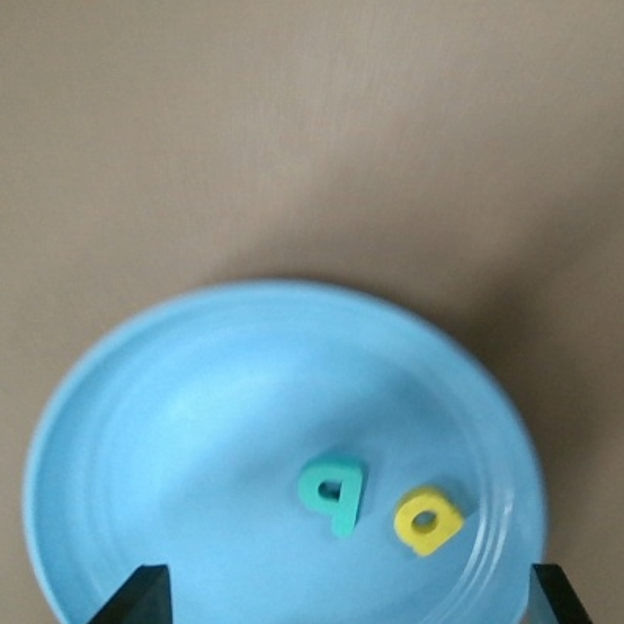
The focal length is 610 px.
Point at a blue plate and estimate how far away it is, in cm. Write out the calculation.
Position in the image: (121, 438)
Opposite edges: (22, 500), (544, 500)
Apparent size = 544 - 22 = 522 px
Physical size ≈ 19.4 cm
Distance from the camera = focal length × physical size / apparent size = 610 × 19.4 / 522 = 22.7 cm
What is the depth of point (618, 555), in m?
0.263
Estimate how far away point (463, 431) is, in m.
0.236
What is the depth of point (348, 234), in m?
0.226
